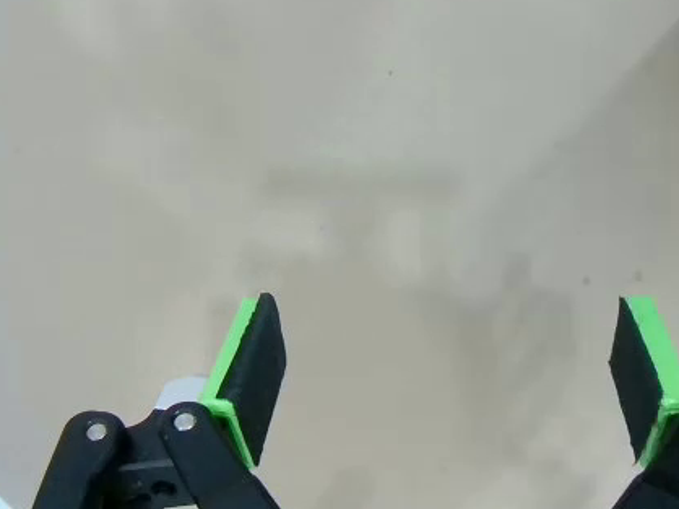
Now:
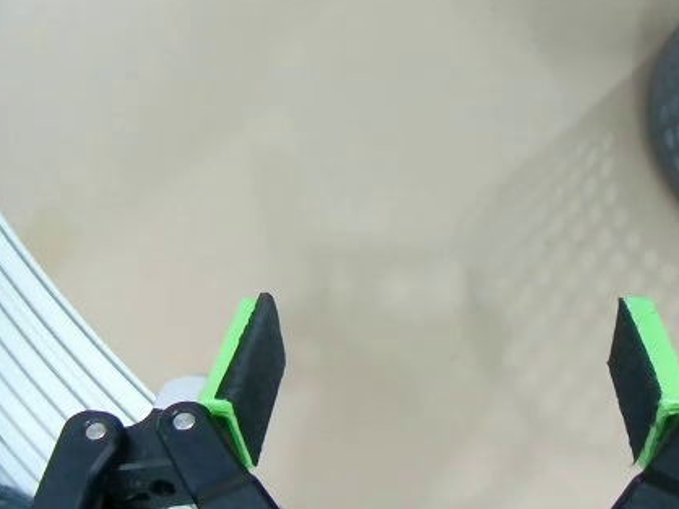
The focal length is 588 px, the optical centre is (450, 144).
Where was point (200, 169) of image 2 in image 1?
[24, 196]
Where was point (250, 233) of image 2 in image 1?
[103, 296]
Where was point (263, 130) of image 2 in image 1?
[110, 125]
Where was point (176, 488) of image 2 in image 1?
on the gripper
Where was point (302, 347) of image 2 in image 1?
hidden
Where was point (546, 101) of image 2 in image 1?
[577, 47]
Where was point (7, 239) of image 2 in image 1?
out of view
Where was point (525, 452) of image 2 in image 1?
out of view
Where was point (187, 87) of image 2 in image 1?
[3, 63]
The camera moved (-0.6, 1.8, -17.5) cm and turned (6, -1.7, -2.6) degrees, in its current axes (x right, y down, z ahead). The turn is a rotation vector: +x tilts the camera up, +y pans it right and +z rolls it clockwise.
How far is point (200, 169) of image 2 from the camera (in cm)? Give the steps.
In image 1: (24, 196)
Lens distortion: too large to triangulate
Depth by eye ≈ 38.5 cm
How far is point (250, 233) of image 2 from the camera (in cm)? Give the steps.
In image 1: (103, 296)
Lens distortion: too large to triangulate
Depth by eye ≈ 38.2 cm
